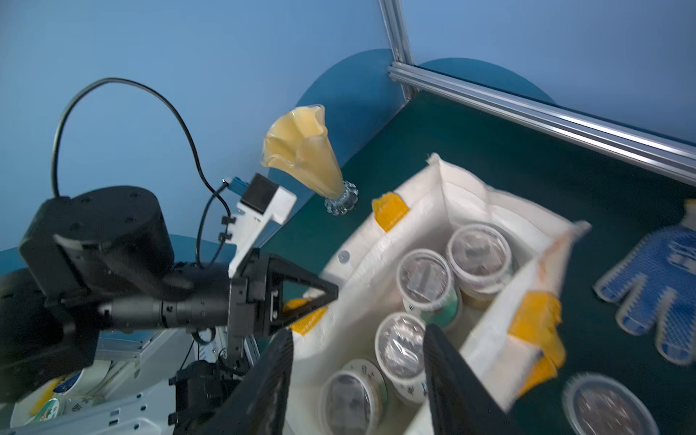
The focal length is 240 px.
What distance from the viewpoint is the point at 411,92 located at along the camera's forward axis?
0.741 m

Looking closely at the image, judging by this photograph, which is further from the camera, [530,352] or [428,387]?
[530,352]

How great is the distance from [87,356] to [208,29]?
1.578ft

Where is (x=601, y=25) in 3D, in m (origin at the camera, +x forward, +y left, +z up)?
(0.339, -0.355, 0.239)

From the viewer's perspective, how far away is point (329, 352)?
293 millimetres

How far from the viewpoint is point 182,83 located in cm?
45.6

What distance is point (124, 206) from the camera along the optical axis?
185mm

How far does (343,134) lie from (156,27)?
1.425ft

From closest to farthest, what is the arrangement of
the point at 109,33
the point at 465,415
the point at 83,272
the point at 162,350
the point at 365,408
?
the point at 465,415
the point at 83,272
the point at 365,408
the point at 109,33
the point at 162,350

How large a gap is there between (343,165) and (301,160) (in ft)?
1.047

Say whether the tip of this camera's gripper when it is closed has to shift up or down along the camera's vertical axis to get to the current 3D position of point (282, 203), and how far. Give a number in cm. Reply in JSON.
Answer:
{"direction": "up", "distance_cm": 5.6}

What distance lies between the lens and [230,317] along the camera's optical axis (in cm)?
21.1

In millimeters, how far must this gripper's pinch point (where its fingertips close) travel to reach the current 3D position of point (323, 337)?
209

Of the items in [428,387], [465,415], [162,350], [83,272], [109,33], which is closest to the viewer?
[465,415]

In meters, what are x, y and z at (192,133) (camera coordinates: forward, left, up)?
(0.499, 0.317, 0.144)

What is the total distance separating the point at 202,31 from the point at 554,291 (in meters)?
0.614

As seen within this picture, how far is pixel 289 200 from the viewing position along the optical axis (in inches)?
9.03

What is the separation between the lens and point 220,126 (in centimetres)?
52.1

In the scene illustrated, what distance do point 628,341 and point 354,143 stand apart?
2.102 feet

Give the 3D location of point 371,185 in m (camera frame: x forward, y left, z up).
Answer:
(0.625, -0.061, 0.057)

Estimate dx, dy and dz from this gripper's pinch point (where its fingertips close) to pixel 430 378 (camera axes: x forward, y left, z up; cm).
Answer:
(-0.6, -2.5, -0.6)

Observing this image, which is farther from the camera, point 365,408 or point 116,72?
point 116,72

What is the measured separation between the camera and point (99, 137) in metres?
0.430

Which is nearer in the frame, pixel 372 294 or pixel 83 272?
pixel 83 272

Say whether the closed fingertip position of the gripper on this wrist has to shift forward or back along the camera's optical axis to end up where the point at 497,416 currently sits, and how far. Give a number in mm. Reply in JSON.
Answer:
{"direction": "back", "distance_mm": 36}

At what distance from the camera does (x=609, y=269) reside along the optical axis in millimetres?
356

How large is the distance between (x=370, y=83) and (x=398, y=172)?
10.03 inches
